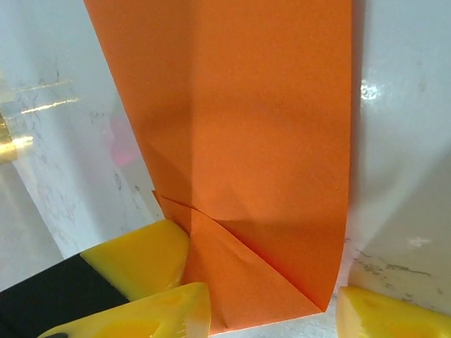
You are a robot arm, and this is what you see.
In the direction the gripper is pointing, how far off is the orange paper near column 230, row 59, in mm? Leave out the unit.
19
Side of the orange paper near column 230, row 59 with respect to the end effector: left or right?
left
